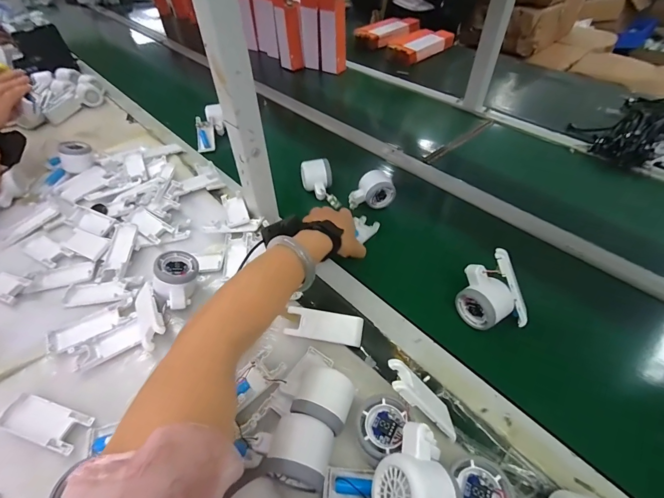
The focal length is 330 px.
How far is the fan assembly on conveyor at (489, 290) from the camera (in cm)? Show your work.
Endpoints: (496, 248), (496, 324)
Physical span ≈ 10.4 cm
Apparent span = 324 - 248 = 76 px
Distance = focal length · physical span / apparent span = 330 · 10.4 / 76 = 45.2 cm
